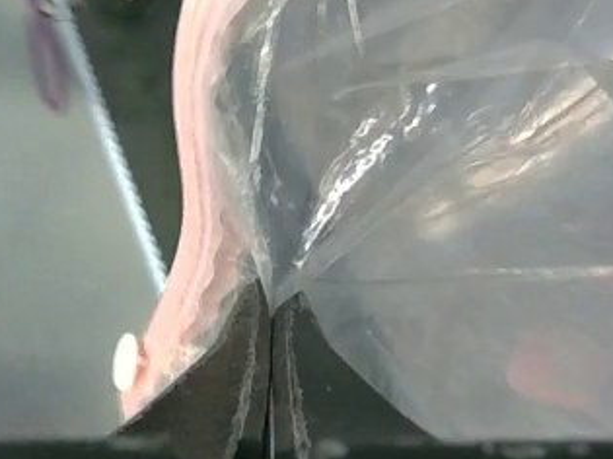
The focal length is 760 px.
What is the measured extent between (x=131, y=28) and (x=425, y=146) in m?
0.267

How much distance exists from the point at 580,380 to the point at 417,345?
0.079 metres

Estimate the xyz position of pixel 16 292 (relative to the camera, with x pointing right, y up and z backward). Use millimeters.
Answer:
(-247, -54, -642)

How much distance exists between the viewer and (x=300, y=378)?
0.326 ft

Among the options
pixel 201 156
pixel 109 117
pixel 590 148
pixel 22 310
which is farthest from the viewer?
pixel 22 310

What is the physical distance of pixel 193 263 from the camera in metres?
0.164

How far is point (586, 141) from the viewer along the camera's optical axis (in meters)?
0.338

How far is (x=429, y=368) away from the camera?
378 mm

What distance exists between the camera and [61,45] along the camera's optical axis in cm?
60.0

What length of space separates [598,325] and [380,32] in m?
0.178

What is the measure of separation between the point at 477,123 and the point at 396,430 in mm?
302

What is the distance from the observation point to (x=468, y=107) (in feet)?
1.207

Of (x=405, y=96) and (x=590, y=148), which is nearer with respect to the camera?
(x=590, y=148)

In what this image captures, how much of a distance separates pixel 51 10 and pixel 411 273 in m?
0.401

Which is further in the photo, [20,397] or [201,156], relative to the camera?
[20,397]

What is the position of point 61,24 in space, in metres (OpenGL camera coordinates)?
(-0.197, 0.165, -0.599)

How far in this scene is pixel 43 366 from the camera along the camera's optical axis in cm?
61.4

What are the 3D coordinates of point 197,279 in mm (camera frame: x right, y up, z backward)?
(-23, -11, -164)

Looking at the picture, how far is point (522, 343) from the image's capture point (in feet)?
1.162

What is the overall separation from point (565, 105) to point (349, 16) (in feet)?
0.401

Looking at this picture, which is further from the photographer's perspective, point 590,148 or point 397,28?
point 397,28

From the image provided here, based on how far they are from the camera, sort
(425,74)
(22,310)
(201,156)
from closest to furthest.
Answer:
1. (201,156)
2. (425,74)
3. (22,310)

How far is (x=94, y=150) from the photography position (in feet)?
1.871
